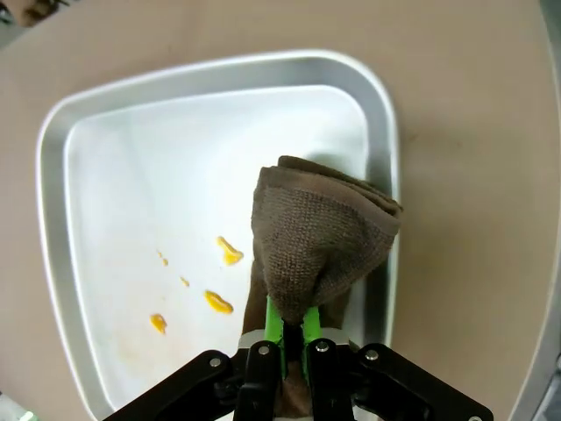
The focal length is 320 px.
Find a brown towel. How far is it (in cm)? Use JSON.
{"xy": [324, 227], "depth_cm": 11.5}
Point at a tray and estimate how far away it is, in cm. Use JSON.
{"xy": [151, 160], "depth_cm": 23.3}
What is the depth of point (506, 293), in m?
0.191
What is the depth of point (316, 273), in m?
0.118
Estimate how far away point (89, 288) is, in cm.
26.4
